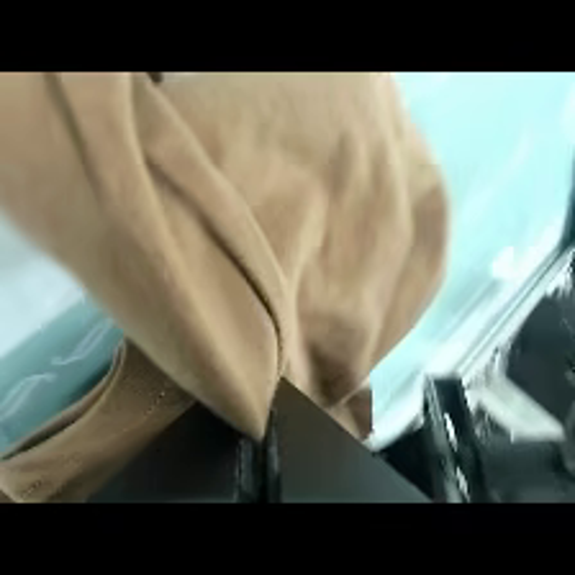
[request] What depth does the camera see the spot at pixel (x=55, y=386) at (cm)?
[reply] 23.4 cm.
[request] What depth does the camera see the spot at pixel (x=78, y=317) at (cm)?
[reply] 22.9 cm.
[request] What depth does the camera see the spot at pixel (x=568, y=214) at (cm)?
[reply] 61.9 cm.
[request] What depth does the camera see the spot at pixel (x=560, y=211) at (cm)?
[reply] 59.9 cm.
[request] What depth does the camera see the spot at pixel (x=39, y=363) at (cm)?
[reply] 22.5 cm.
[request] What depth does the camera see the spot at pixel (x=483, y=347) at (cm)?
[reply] 57.9 cm.
